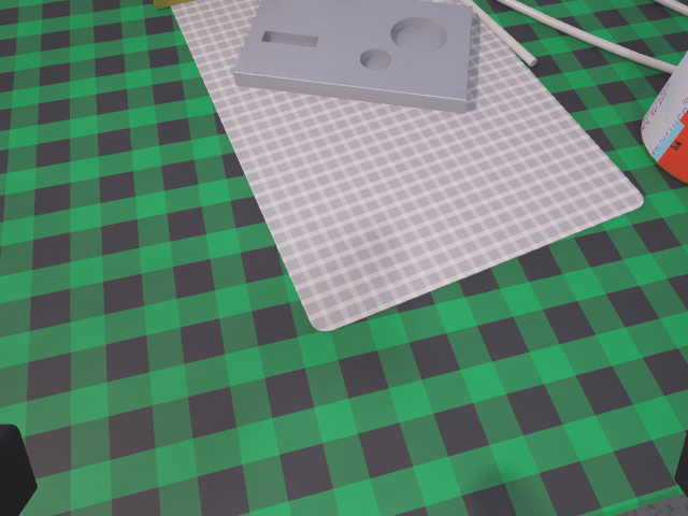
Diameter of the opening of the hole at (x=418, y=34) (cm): 3.8
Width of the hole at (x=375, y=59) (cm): 2.1
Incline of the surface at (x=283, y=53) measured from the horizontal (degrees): 0
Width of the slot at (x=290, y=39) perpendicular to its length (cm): 1.1
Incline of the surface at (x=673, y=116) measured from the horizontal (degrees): 90
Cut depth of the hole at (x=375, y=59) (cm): 0.6
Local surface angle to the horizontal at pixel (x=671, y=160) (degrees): 90
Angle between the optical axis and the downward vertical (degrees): 31
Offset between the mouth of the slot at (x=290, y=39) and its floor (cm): 0.5
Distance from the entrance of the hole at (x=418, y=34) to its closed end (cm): 0.6
